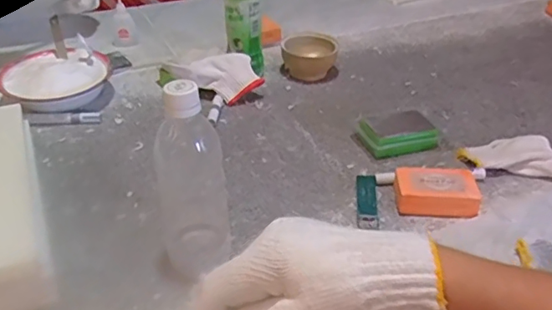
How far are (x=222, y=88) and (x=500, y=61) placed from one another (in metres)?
0.514

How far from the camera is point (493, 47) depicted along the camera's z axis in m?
1.028

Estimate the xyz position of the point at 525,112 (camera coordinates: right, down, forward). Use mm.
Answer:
(395, -67, 857)

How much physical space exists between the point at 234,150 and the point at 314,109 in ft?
0.542

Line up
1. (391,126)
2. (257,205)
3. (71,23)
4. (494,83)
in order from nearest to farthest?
(257,205) < (391,126) < (494,83) < (71,23)

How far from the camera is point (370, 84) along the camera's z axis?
921 mm

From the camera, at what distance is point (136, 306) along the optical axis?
519mm

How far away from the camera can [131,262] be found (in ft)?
1.834

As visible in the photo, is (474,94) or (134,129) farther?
(474,94)

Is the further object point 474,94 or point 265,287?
point 474,94

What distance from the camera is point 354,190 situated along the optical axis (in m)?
0.675

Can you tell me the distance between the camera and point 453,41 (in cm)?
105.7

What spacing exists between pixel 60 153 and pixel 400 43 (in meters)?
0.666

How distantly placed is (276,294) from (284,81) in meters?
0.640

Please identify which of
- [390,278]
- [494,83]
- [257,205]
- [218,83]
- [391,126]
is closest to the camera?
[390,278]

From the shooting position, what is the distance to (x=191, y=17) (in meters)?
1.102

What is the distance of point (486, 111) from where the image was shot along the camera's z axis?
0.848 m

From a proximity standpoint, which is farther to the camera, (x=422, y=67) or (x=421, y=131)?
(x=422, y=67)

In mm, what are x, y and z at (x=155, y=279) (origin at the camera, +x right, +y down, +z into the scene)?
(-122, 126, 546)

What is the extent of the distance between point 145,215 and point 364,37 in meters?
0.620

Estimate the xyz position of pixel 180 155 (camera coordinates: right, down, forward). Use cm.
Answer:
(-8.7, 0.1, 49.1)

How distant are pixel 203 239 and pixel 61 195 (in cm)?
20.2

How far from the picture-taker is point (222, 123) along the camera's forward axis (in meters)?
0.801
